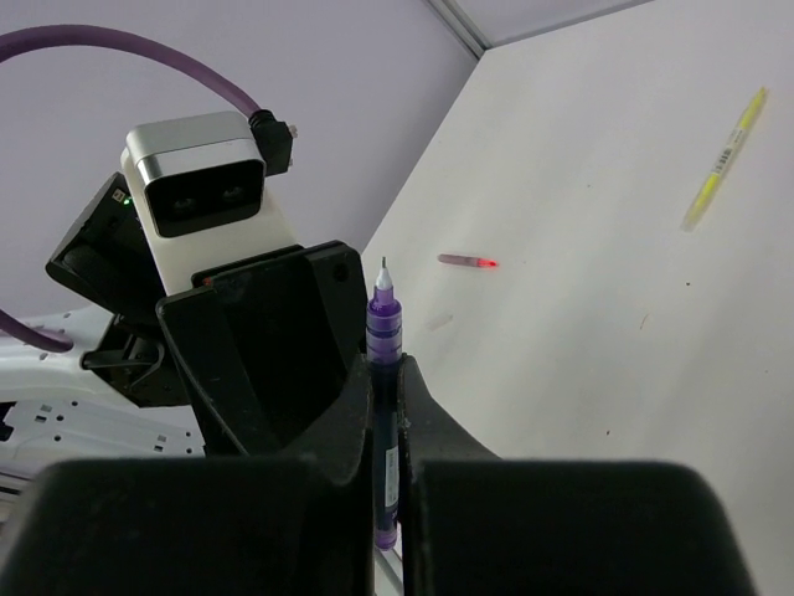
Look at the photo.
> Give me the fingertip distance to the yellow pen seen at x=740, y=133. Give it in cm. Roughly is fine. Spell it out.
Forty-four centimetres.
